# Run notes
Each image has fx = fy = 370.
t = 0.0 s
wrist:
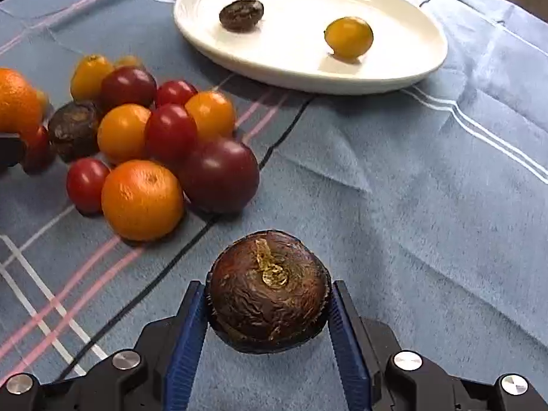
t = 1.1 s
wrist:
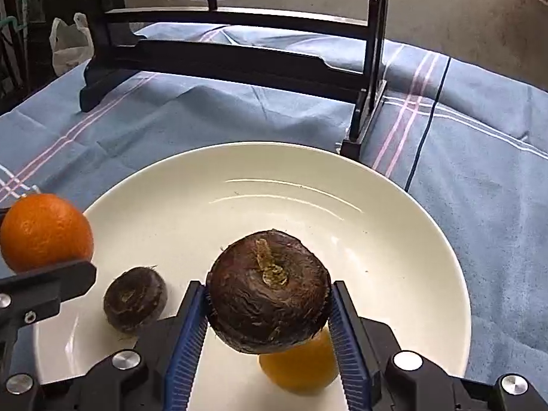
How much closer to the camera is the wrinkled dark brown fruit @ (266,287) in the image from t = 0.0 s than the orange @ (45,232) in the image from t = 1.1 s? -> 0.024 metres
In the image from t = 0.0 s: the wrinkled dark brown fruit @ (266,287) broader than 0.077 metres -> No
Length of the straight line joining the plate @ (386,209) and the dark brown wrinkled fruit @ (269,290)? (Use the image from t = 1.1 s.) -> About 0.161 metres
